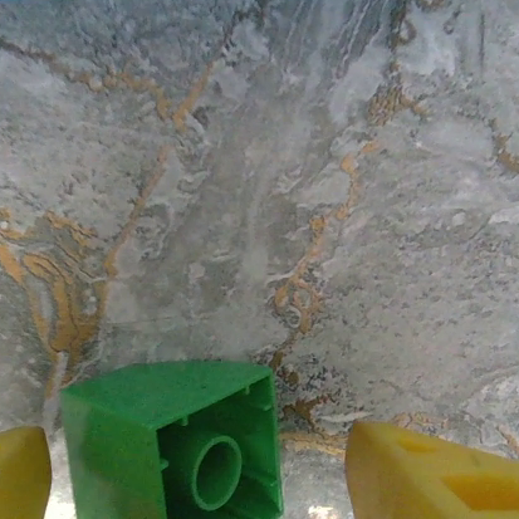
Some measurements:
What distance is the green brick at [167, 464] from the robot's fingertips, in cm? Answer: 1.5
